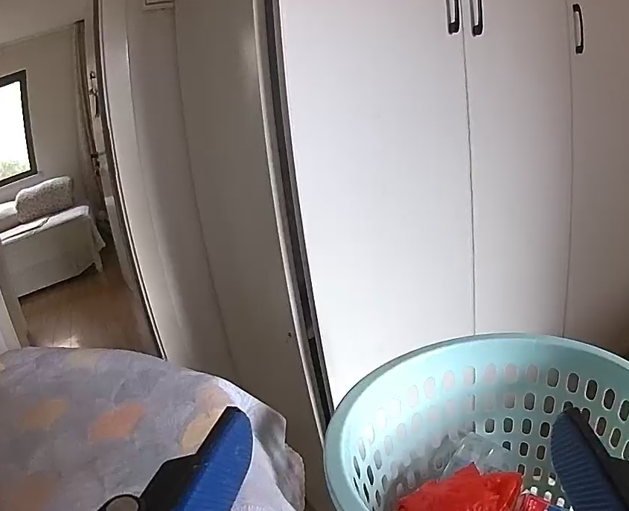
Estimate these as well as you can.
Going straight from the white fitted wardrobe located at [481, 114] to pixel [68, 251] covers 135.2 inches.
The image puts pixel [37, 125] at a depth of 161.1 inches.
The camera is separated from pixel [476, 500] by 12.1 inches.
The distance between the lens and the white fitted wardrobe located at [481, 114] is 29.4 inches.
